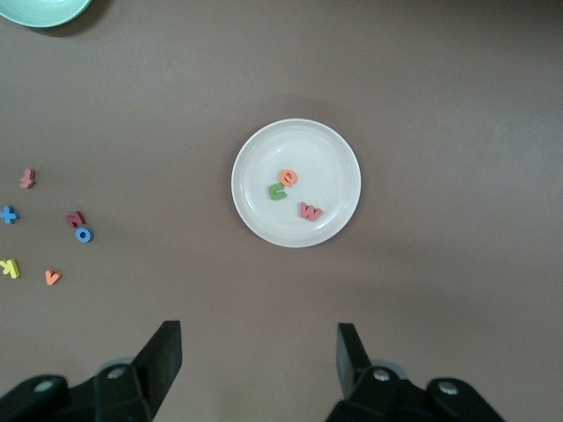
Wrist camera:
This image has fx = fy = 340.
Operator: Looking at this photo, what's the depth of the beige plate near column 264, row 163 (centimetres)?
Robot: 53.6 centimetres
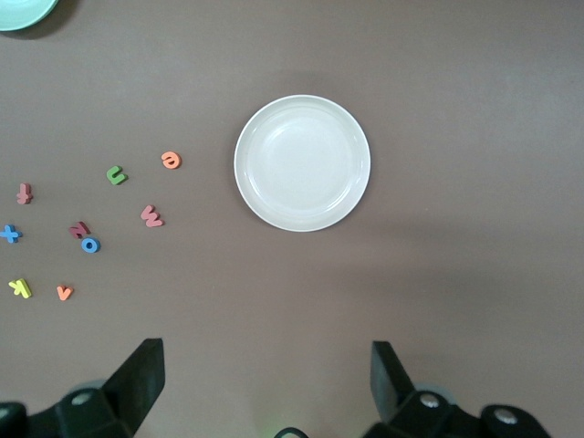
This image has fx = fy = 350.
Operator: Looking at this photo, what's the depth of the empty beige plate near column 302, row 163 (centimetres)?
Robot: 53.4 centimetres
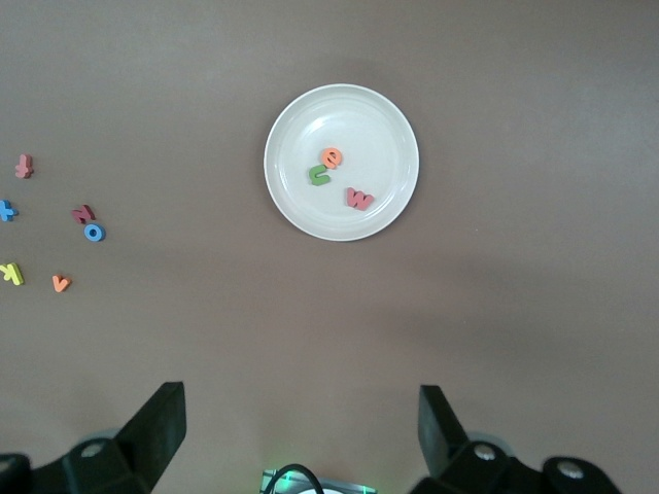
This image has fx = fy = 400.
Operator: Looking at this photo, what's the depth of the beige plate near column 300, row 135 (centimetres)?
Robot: 52.0 centimetres
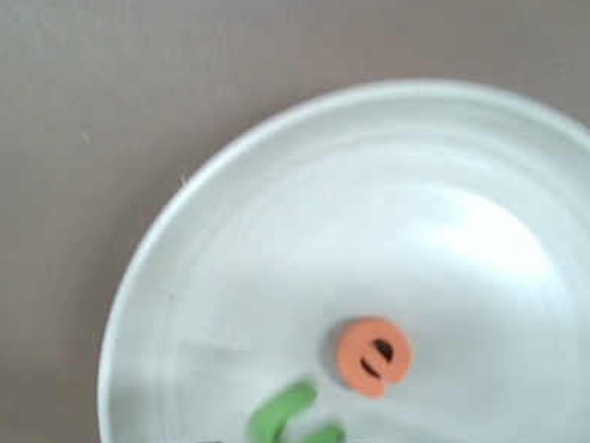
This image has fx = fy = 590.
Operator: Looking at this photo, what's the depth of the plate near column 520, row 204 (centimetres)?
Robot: 19.5 centimetres
